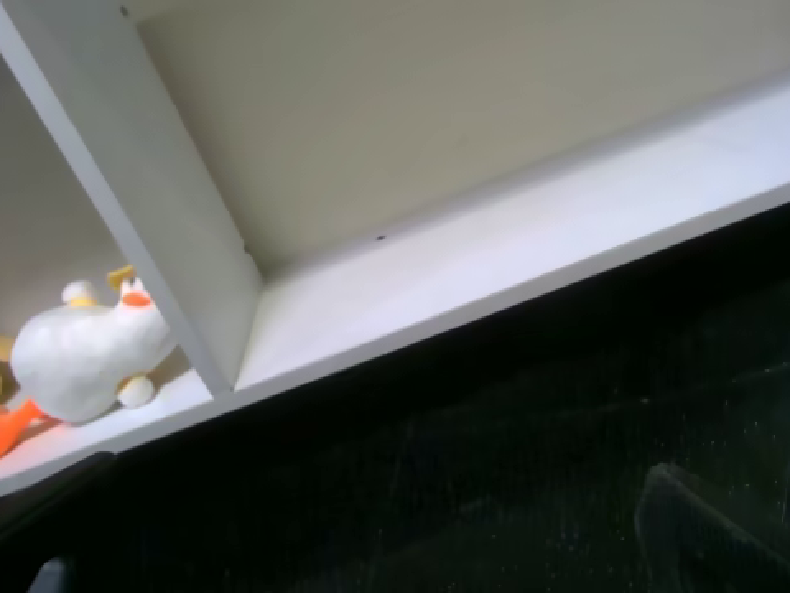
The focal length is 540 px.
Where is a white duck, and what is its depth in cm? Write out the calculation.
Location: (88, 346)
Edges: (41, 314), (81, 422)
Size in pixels = sqrt((81 - 41)^2 + (422 - 314)^2) = 115 px
Physical size: about 7.5 cm
Distance from the camera = focal length * physical size / size in pixels = 540 * 7.5 / 115 = 35.2 cm
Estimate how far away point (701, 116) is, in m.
0.431
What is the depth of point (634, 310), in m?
0.395
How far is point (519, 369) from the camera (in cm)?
38.8
